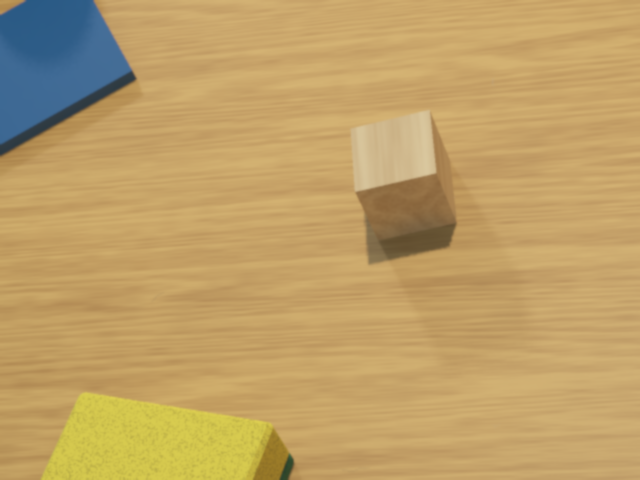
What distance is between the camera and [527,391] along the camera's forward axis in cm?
74.7

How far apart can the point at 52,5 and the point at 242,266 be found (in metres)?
0.216

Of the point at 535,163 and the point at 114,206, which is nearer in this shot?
the point at 535,163

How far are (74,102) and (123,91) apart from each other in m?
0.025

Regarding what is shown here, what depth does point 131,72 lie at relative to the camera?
0.919 meters

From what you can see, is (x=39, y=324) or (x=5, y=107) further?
(x=5, y=107)

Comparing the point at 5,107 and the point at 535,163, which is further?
the point at 5,107

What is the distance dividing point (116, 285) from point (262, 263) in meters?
0.070

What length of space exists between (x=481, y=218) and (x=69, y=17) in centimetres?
27.0

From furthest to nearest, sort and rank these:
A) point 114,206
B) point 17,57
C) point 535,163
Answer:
point 17,57
point 114,206
point 535,163

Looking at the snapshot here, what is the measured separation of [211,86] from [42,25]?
0.111 m

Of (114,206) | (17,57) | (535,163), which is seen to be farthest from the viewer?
(17,57)

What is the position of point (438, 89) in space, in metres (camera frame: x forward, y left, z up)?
(0.858, -0.055, 0.069)

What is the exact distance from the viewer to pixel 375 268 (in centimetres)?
80.8

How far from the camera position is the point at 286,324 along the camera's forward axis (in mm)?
804

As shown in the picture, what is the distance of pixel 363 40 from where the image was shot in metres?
0.891

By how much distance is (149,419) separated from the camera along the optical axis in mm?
758

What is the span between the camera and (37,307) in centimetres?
85.4

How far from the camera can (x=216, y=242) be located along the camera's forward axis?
0.844 meters

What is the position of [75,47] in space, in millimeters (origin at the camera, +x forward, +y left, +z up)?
(941, 124, 97)

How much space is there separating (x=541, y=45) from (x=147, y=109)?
0.195m

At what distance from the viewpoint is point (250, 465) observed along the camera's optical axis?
73.0 centimetres

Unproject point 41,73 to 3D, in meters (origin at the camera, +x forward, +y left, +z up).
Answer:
(0.937, 0.140, 0.084)
